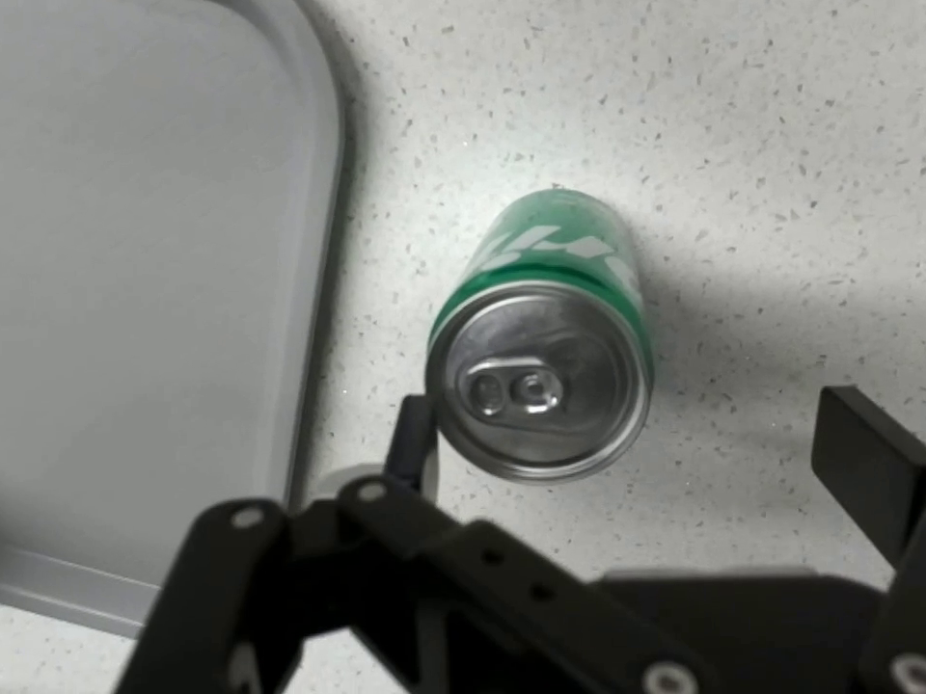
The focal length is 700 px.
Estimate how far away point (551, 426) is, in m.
0.17
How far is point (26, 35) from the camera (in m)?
0.25
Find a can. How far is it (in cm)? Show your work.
Position in the image: (541, 367)
Edge pixels: (427, 358), (643, 319)
Size in the image = √((643 − 427)² + (358 − 319)²) = 219 px
Physical size ≈ 5.2 cm
Depth = focal length × physical size / size in the image = 700 × 5.2 / 219 = 16.6 cm
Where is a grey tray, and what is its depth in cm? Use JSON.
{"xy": [108, 131], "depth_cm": 26.1}
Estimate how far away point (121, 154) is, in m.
0.26
